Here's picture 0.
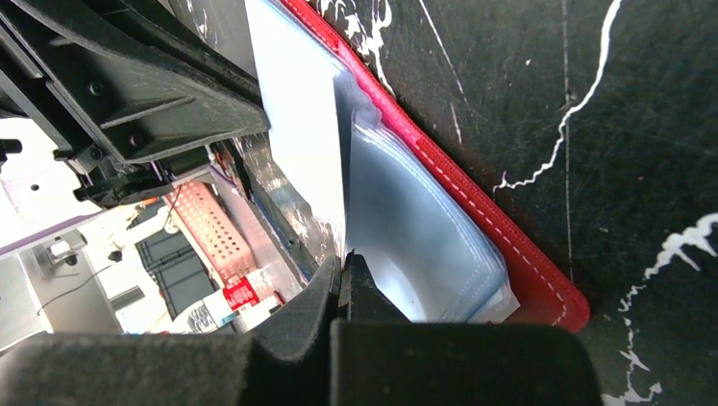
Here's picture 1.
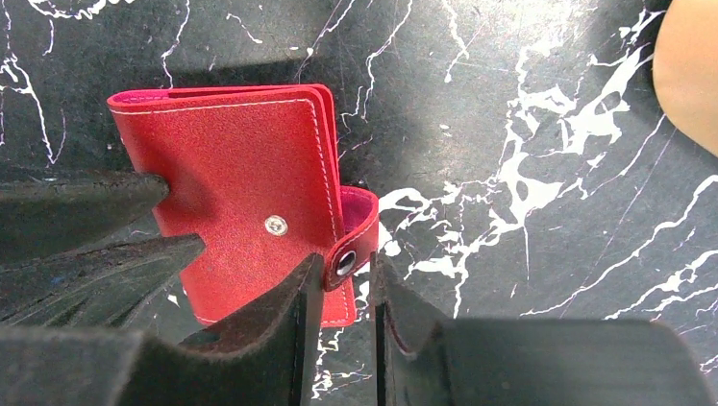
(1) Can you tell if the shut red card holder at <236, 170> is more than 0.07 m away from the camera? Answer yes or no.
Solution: Yes
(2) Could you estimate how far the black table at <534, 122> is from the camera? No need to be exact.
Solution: The black table at <534, 122> sits about 0.15 m away.
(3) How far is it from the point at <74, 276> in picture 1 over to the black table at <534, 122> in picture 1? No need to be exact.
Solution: About 0.15 m apart.
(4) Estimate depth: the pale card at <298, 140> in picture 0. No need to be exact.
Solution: 0.18 m, roughly.
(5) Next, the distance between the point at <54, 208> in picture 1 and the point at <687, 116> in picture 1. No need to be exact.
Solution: Around 0.19 m, point to point.
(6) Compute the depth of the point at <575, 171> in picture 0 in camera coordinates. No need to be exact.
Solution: About 0.08 m.
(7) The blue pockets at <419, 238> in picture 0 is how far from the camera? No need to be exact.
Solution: I'd estimate 0.12 m.
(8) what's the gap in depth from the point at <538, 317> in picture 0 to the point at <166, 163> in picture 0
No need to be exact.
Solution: The gap is 0.38 m.
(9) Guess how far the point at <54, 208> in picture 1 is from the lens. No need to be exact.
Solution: Around 0.13 m.
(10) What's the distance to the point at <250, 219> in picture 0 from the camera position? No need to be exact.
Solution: Close to 0.60 m.
